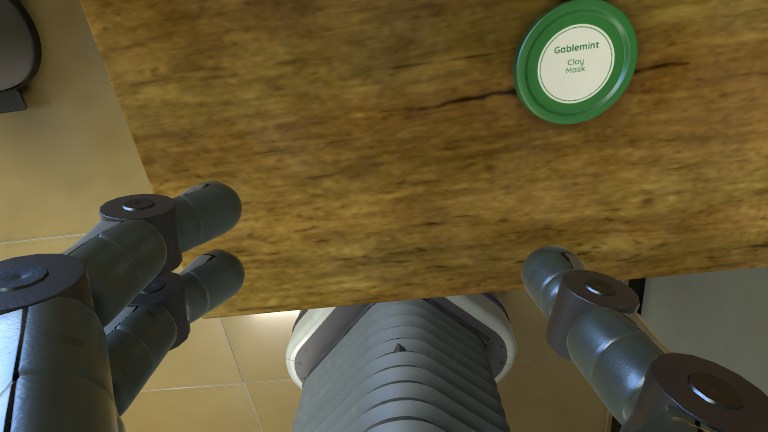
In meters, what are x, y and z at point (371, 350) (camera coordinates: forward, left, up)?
(0.768, 0.023, -0.253)

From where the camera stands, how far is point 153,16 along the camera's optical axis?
0.246 meters

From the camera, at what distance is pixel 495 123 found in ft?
0.868

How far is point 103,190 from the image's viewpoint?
111.2cm

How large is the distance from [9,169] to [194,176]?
1.195 m

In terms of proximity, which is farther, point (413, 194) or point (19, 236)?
point (19, 236)

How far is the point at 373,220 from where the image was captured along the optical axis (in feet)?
0.970

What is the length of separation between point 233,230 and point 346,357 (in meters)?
0.627

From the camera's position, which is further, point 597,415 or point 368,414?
point 597,415

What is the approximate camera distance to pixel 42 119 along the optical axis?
1039 millimetres

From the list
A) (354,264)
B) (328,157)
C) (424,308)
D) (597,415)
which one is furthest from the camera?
(597,415)

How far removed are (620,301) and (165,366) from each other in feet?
5.137

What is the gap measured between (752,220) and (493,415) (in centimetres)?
56.4

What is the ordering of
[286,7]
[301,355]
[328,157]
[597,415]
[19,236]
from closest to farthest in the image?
1. [286,7]
2. [328,157]
3. [301,355]
4. [19,236]
5. [597,415]

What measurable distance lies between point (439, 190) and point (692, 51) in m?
0.171

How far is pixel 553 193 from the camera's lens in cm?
28.3

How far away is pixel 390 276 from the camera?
31.4 centimetres

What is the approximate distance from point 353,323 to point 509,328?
366mm

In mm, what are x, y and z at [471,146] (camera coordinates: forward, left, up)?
(271, -58, 46)

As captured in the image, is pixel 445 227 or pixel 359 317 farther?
pixel 359 317

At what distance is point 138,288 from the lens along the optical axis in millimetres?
86

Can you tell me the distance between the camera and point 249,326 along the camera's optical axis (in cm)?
128.3

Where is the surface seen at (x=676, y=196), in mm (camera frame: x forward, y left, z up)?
(280, -201, 13)
